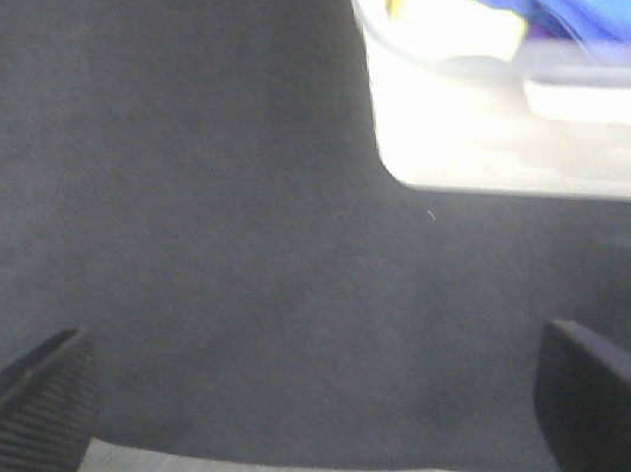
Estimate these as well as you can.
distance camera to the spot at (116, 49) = 48.8 cm
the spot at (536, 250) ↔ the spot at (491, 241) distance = 3.1 cm
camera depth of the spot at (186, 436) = 40.7 cm
